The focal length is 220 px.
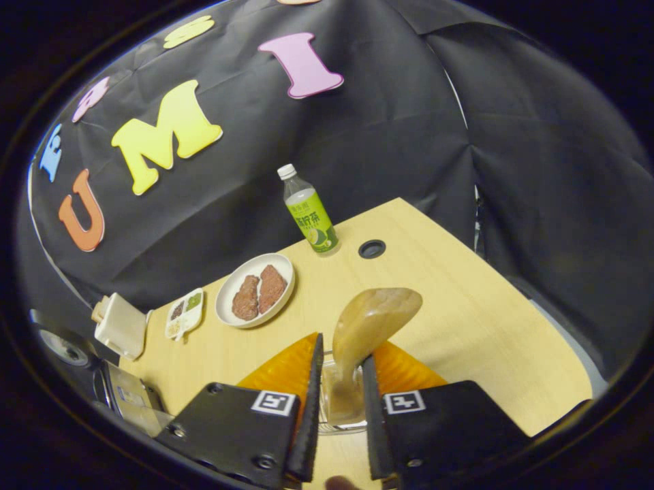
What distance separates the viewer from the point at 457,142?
1.919ft

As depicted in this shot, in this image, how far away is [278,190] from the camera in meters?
0.59

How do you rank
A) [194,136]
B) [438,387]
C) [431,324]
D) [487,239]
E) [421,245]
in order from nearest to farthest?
[438,387] → [431,324] → [421,245] → [194,136] → [487,239]

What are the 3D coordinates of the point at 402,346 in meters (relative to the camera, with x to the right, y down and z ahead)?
(0.093, 0.143, 0.232)

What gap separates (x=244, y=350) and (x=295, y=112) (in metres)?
0.64

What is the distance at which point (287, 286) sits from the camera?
14.60 inches

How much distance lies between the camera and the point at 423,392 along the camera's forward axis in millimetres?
61

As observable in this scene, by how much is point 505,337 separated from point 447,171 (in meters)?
0.67

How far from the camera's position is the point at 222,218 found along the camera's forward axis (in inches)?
23.16

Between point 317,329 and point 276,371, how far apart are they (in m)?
0.23

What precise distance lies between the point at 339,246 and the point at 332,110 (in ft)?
1.40

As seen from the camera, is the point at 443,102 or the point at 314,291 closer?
the point at 314,291

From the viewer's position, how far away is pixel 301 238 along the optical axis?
67.9 cm

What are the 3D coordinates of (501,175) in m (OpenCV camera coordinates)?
(0.585, -0.271, 0.525)

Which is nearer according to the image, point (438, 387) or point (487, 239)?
point (438, 387)

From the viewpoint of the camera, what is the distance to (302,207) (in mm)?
379

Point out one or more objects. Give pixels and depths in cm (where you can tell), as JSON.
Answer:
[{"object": "green bottle", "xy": [308, 214], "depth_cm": 38.6}, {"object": "wooden table", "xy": [475, 327], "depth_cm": 20.4}, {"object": "white box", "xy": [118, 327]}, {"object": "small condiment dish", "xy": [183, 311], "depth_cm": 47.2}, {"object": "wooden spoon", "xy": [373, 316]}, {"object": "white plate", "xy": [224, 299], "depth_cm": 43.9}]

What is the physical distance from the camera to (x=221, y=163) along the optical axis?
0.51m
